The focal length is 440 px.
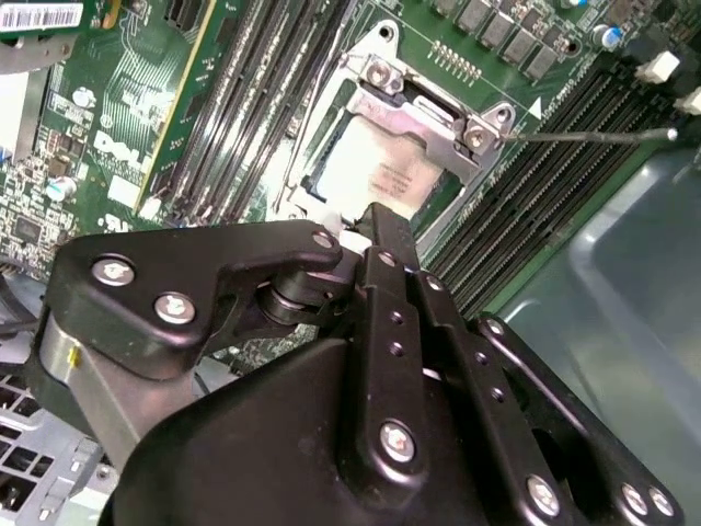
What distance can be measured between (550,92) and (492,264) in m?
0.079

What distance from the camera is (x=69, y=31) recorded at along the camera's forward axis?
0.137 m

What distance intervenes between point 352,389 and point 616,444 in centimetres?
6.6

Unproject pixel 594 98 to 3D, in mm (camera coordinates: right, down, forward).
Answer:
(97, -64, 169)

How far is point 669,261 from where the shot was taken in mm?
157

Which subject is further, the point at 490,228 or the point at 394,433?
the point at 490,228

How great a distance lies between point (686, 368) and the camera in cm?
13.3

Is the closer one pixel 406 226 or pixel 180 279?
pixel 180 279

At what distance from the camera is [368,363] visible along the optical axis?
0.078m

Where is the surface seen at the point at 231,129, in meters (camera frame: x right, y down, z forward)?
(-0.049, -0.054, 0.179)

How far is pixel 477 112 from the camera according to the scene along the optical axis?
0.574ft

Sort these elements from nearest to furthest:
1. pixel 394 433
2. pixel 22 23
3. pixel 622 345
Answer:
pixel 394 433 < pixel 22 23 < pixel 622 345

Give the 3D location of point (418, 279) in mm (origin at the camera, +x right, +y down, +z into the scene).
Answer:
(21, 6, 128)

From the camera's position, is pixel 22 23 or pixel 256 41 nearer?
pixel 22 23

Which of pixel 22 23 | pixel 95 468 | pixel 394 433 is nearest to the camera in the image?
pixel 394 433

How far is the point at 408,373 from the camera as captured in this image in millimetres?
81

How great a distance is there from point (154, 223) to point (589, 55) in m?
0.199

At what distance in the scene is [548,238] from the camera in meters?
0.197

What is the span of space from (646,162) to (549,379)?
0.416ft

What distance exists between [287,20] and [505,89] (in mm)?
88

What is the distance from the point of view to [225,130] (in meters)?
0.179

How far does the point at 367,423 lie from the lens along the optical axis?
6.5cm

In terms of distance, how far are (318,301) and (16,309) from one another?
0.665 feet
